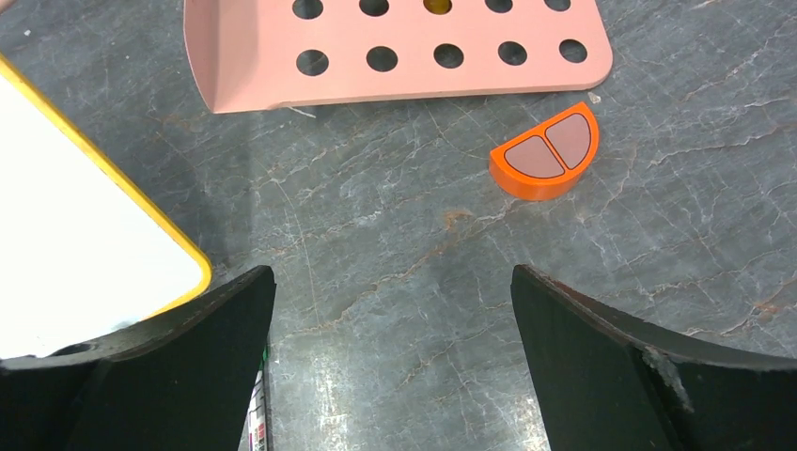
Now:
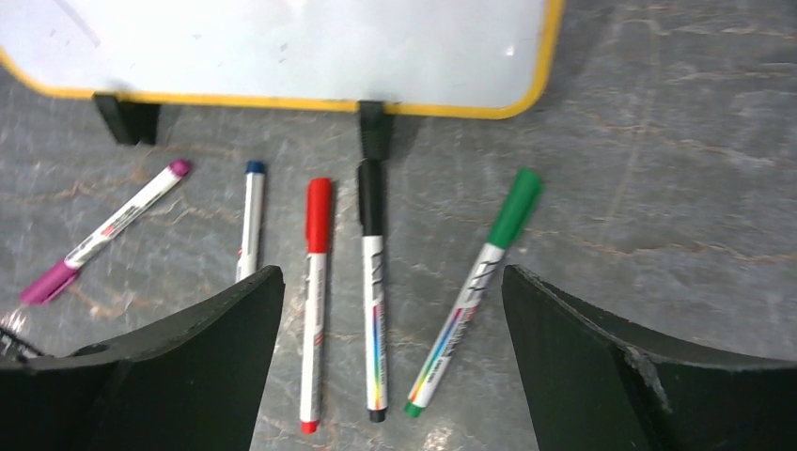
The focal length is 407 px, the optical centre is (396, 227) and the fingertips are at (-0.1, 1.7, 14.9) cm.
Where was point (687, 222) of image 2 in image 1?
[360, 275]
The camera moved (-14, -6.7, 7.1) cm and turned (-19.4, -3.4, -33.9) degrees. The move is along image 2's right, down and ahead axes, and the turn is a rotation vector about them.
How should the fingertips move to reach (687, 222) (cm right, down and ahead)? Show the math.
In image 1: (360, 275)
Lens distortion: small
With the camera's turn undone = (360, 275) rotated by (19.4, 3.4, 33.9) degrees = (402, 122)
Disparity in x = 402 - 687 = -285 px
Pixels from centre = 402 - 396 = 6 px
Depth = (focal length · move right - pixels from centre · move ahead) / disparity = (407 · (-14) - 6 · 7.1) / (-285) = (-5698 - 42.6) / (-285) = -5740.6 / (-285) = 20.1 cm
Right of the camera = (x - centre x) · depth / focal length = (687 - 396) · 20.1 / 407 = 14.4 cm
Down from the camera = (y - centre y) · depth / focal length = (222 - 227) · 20.1 / 407 = -0.2 cm
Offset = (right, down, depth) - fingertips = (14.4, -0.2, 20.1) - (-0.1, 1.7, 14.9) = (14.5, -1.9, 5.2) cm
Between the fingers? no
